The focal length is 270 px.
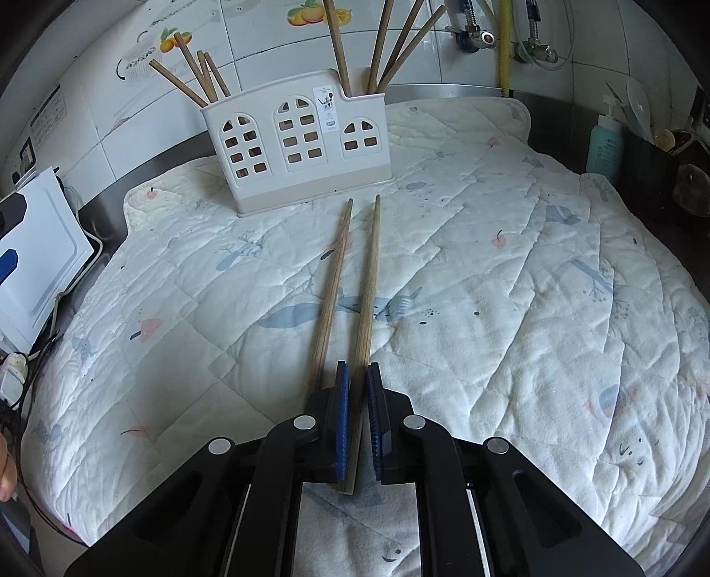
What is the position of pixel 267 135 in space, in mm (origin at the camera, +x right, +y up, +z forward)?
(-90, 172, 234)

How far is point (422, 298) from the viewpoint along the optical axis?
160 millimetres

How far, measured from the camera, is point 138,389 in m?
0.142

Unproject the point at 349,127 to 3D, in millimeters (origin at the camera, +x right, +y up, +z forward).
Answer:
(-4, 183, 245)

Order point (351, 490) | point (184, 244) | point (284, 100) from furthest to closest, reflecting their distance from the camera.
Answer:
point (184, 244)
point (284, 100)
point (351, 490)

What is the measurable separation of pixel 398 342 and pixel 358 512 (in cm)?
8.7

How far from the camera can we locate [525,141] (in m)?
0.376

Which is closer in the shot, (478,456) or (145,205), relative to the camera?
(478,456)

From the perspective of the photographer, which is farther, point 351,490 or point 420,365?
point 420,365

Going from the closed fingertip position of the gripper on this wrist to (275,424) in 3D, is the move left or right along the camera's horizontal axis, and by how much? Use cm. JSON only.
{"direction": "left", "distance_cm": 3.9}

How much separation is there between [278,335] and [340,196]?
0.184 meters

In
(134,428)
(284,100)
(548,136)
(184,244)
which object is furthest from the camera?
(548,136)

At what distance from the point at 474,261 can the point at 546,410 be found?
0.365ft

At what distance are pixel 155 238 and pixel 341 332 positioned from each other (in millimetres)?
364

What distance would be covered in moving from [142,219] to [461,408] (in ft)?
1.910

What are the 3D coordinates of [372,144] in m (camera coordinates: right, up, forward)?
(0.021, 0.173, 0.264)

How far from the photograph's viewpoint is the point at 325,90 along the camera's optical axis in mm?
209

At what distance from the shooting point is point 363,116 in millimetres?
238

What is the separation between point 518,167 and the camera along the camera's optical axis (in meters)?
0.297

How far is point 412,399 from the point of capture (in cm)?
11.8

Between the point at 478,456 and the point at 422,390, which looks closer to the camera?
the point at 478,456

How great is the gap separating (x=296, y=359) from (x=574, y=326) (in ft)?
0.543

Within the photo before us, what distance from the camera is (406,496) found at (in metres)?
0.087

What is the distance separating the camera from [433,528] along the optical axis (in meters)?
0.041

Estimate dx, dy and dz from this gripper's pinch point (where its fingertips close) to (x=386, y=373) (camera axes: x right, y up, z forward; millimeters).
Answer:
(15, 2, 2)

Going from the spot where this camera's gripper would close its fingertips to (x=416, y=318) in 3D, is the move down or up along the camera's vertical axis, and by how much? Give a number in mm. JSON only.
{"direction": "up", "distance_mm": 27}

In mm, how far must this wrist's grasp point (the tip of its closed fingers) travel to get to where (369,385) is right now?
22
